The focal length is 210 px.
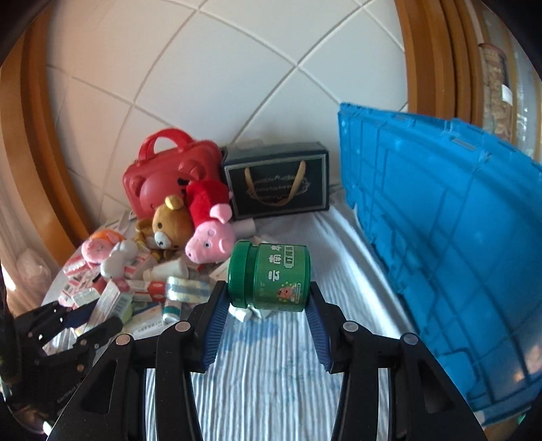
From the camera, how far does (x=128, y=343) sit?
0.196 feet

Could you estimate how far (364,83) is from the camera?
56.7 centimetres

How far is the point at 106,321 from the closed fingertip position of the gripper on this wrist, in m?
0.15

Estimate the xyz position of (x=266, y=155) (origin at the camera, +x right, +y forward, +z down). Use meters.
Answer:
(0.000, 0.502, -0.191)

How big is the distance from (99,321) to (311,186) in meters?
0.54

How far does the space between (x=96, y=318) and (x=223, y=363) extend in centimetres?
21.9

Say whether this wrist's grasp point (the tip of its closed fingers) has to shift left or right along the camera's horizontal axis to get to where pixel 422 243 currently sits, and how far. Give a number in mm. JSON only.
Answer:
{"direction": "right", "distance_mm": 181}

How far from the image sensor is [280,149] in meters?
0.53

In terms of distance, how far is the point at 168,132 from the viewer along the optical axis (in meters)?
0.46

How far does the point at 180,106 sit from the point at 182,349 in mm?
760

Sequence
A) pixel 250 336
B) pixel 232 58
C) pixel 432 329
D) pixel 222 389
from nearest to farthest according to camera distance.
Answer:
pixel 432 329
pixel 222 389
pixel 250 336
pixel 232 58

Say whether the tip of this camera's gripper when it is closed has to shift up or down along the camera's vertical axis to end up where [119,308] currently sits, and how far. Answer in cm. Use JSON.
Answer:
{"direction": "down", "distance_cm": 3.7}

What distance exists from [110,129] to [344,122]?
824 mm

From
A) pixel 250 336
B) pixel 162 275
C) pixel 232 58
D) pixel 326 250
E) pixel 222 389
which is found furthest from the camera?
pixel 232 58

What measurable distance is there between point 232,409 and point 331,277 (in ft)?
1.00

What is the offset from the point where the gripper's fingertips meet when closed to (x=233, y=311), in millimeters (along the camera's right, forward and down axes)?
(-58, 218, 104)

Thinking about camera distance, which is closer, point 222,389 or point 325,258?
point 222,389

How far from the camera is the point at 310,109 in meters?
0.64

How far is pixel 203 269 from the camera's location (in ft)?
1.53

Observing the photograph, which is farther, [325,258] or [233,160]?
[233,160]

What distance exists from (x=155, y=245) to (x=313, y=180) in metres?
0.45

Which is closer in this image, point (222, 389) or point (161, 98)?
point (222, 389)

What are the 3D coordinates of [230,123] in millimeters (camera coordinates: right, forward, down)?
(-125, 652, -374)

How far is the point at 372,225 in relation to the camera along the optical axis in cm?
33.9

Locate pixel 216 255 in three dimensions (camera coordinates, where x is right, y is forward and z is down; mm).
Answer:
(-105, 434, 51)

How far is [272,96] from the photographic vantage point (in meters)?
0.60

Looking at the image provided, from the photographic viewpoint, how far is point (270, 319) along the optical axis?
0.35 m
